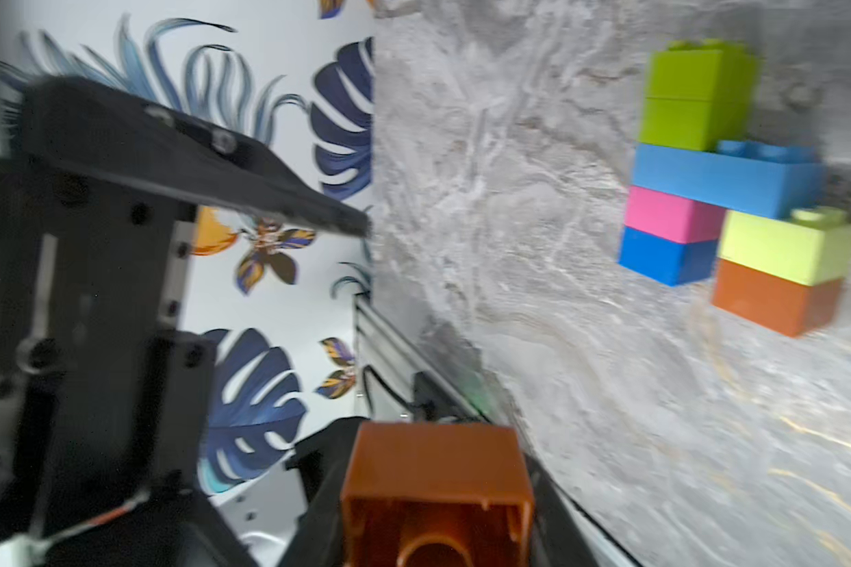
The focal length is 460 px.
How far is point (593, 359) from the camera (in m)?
0.284
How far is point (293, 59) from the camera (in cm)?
58.4
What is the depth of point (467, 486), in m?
0.075
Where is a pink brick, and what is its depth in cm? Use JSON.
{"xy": [682, 220], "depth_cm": 19.9}
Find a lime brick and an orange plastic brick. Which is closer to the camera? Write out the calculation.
Lime brick: at (800, 248), depth: about 16.3 cm
Orange plastic brick: at (435, 488), depth: about 7.5 cm
Comparison: 7.5 < 16.3
Answer: orange plastic brick
